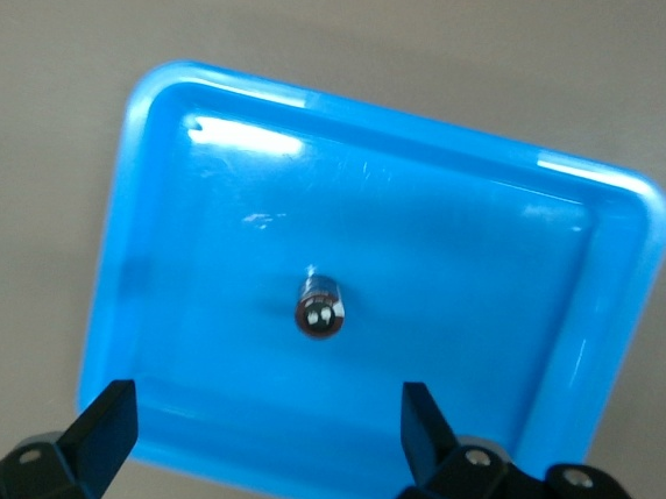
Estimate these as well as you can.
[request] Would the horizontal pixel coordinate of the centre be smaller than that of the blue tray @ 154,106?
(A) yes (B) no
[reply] B
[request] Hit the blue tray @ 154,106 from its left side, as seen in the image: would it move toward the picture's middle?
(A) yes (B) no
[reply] A
